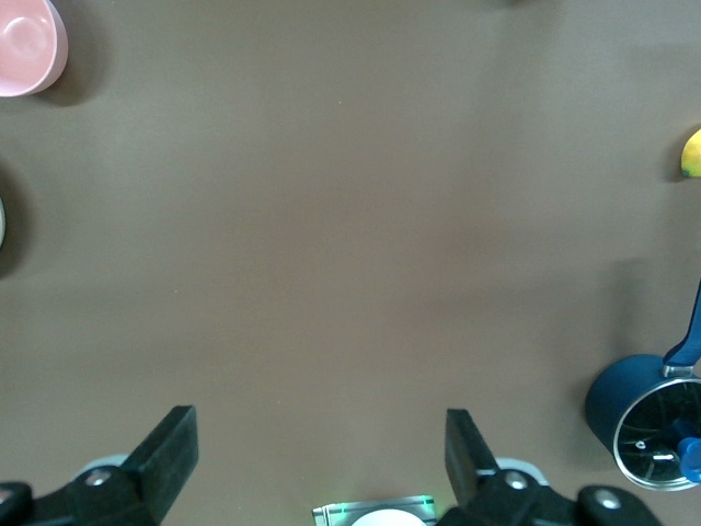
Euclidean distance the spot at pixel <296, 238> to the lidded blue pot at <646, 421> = 525 millimetres
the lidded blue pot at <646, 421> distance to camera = 556 millimetres
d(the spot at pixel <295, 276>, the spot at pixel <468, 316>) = 250 millimetres
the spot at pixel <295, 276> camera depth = 582 millimetres
